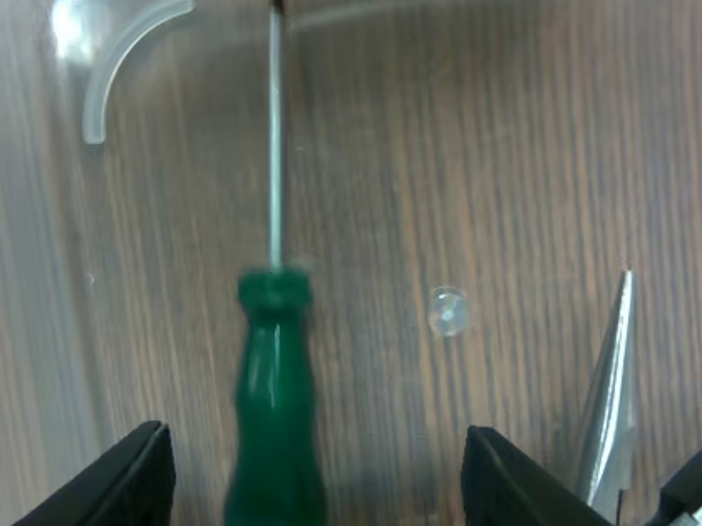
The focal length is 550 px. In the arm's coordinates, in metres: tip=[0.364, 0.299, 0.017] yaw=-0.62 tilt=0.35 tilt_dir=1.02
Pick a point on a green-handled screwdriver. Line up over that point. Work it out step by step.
Green-handled screwdriver: pixel (275, 505)
Spot straight below the gripper: (319, 399)
Offset right in the image ≈ -0.009 m
Offset up in the image ≈ -0.020 m
Image right, in the arm's axes = (cos(yaw), sin(yaw)) = (cos(-0.62), sin(-0.62)) = (0.814, -0.581)
Image up, in the arm's axes = (-sin(yaw), cos(yaw)) = (0.581, 0.814)
Move = offset right × image right + offset up × image up = -0.009 × (0.814, -0.581) + (-0.020) × (0.581, 0.814) = (-0.019, -0.011) m
New position = tip + move = (0.364, 0.299) + (-0.019, -0.011) = (0.345, 0.288) m
Length of the move = √((-0.019)² + (-0.011)²) = 0.022 m
Lined up to begin with (within 0.02 m)? 0.022 ≥ 0.02, so no
